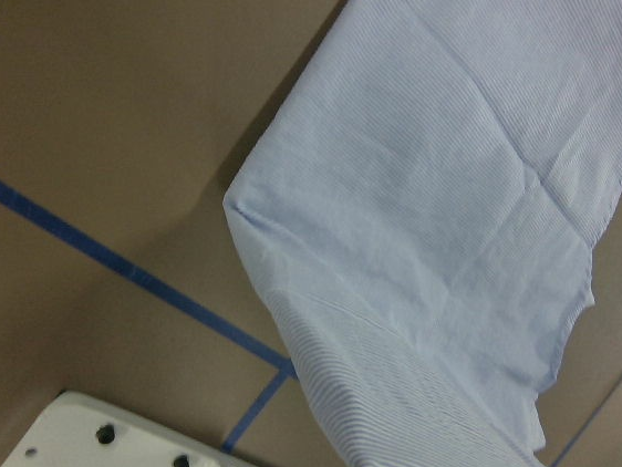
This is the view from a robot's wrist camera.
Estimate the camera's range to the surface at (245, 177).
30.4 centimetres
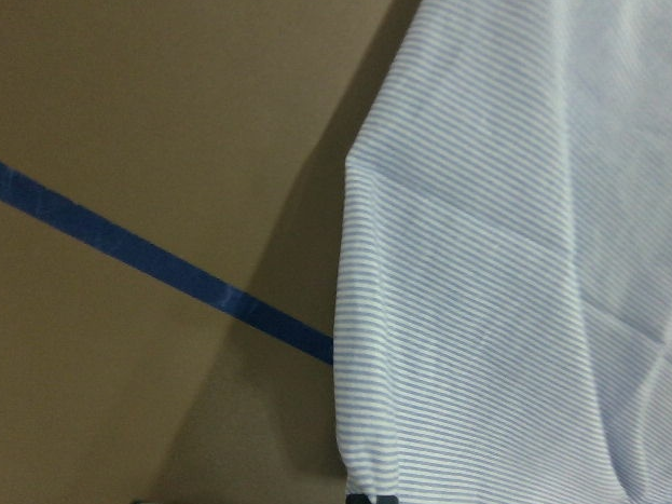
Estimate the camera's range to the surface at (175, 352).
17.9 centimetres
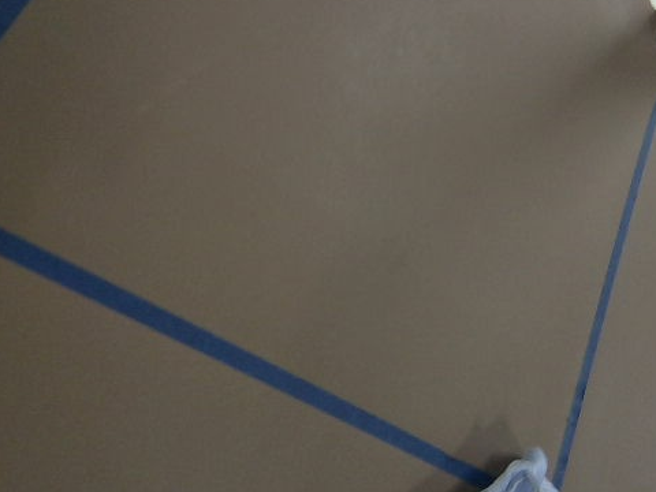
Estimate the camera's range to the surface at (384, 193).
31.2 centimetres
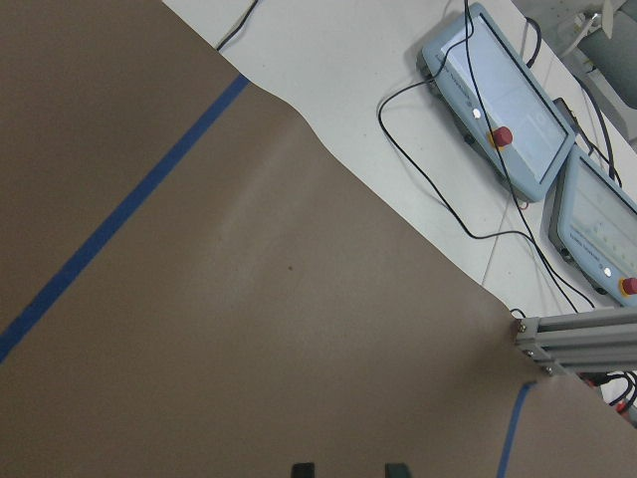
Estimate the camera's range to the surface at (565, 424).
49.1 centimetres
